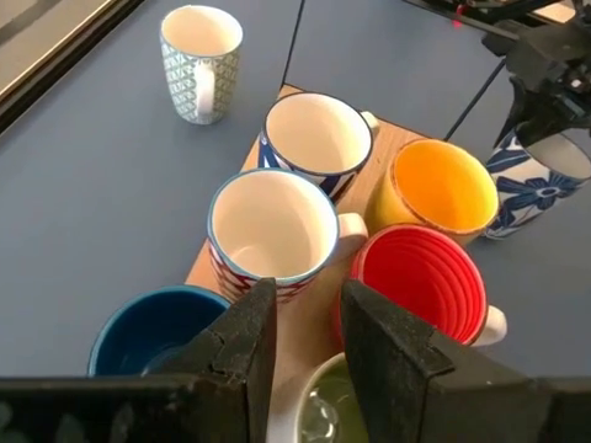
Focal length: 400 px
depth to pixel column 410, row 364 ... 65 mm.
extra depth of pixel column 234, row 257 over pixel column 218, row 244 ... 93 mm.
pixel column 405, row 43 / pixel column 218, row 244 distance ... 533 mm.
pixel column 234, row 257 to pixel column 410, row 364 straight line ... 277 mm.
